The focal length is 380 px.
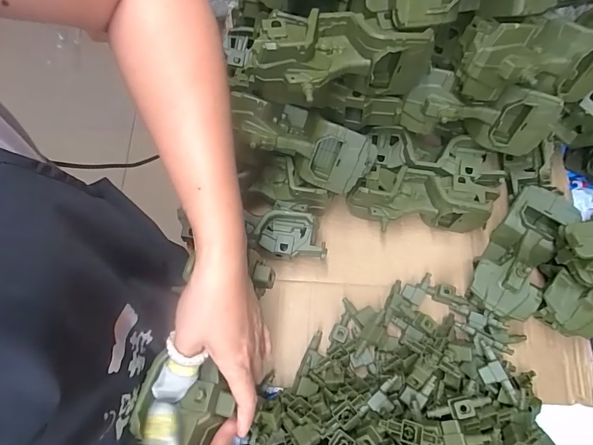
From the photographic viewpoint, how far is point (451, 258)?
1.694 ft

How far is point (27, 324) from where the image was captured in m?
0.155

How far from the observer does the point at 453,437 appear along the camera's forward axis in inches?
15.30

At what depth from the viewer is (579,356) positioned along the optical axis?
0.471m

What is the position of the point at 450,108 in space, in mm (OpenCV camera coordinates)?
(172, -127, 434)

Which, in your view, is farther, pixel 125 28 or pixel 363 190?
pixel 363 190

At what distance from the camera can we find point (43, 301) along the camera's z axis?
164 mm

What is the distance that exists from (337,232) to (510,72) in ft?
0.877

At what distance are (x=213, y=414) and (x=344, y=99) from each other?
0.344m

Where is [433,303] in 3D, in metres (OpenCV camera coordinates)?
(0.178, 0.106, 0.498)

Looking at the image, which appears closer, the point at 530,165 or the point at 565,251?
the point at 565,251

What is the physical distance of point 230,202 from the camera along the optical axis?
26.1 cm

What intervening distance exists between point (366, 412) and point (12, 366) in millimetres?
362

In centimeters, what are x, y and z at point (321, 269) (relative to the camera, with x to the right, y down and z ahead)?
(3.3, 6.4, 51.6)

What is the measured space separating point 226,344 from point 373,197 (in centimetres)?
28.1

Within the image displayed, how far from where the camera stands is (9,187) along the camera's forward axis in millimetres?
168

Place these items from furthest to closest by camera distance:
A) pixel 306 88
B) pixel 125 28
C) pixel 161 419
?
pixel 306 88 > pixel 161 419 > pixel 125 28

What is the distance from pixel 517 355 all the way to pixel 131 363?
1.471 ft

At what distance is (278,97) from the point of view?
0.411 m

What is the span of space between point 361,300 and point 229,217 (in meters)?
0.297

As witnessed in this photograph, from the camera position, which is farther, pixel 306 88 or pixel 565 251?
pixel 565 251

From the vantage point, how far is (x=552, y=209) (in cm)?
48.1

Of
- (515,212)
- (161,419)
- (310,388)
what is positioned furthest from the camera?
(515,212)
